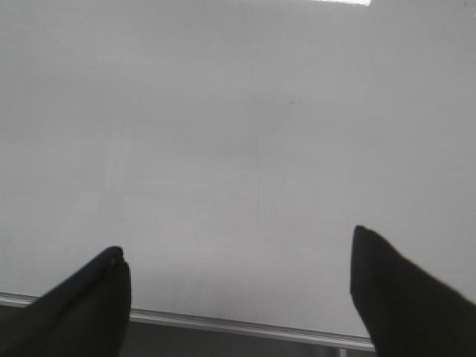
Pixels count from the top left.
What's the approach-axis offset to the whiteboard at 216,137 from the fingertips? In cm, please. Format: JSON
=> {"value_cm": 21.0}
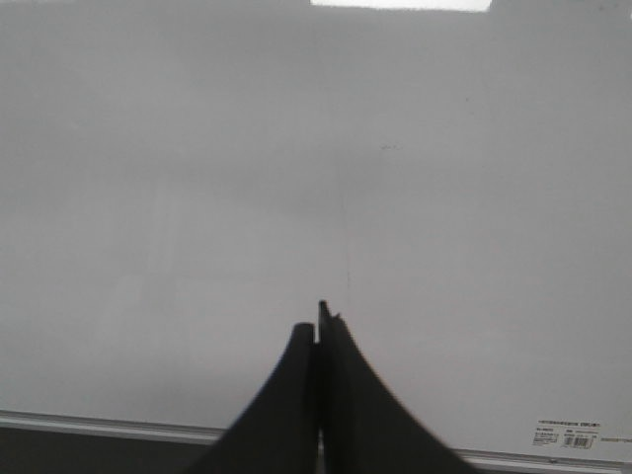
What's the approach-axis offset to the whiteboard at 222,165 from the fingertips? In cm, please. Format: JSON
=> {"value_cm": 21.3}
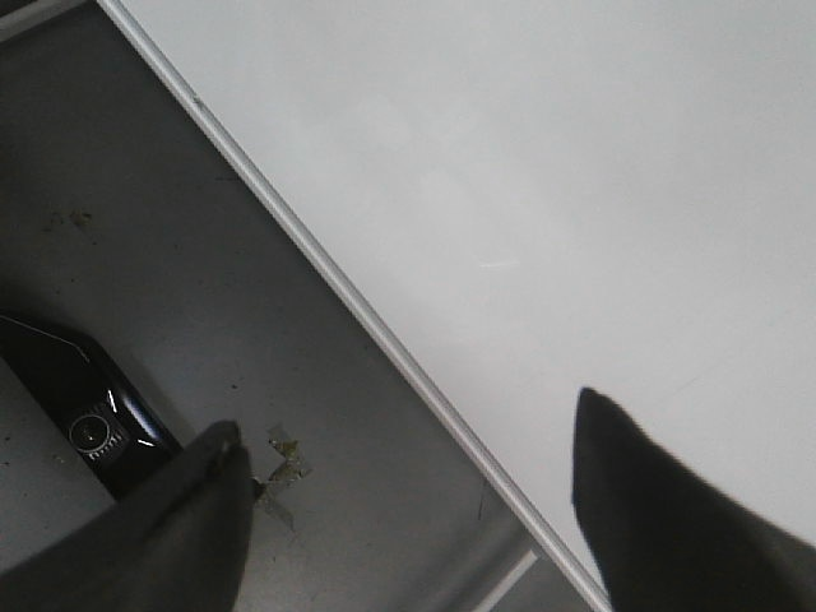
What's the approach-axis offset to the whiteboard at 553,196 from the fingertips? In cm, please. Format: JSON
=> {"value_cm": 24.7}
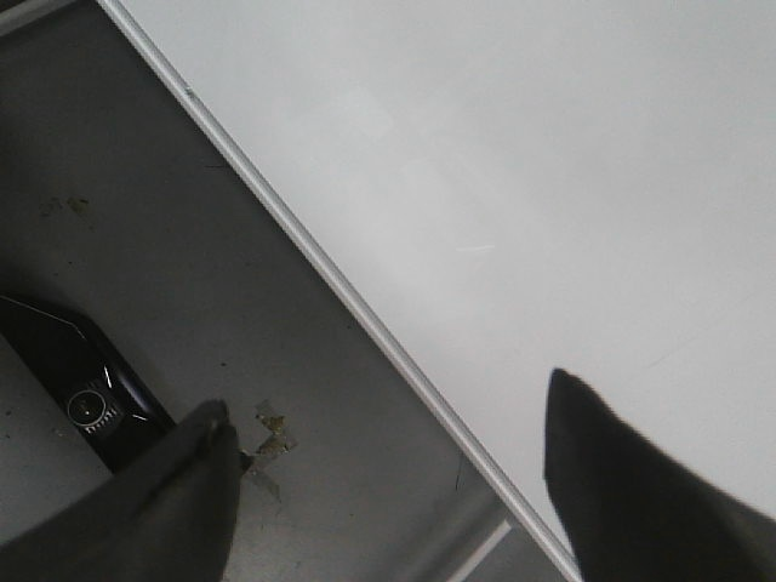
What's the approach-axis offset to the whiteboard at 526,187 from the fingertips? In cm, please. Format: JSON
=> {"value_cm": 24.8}
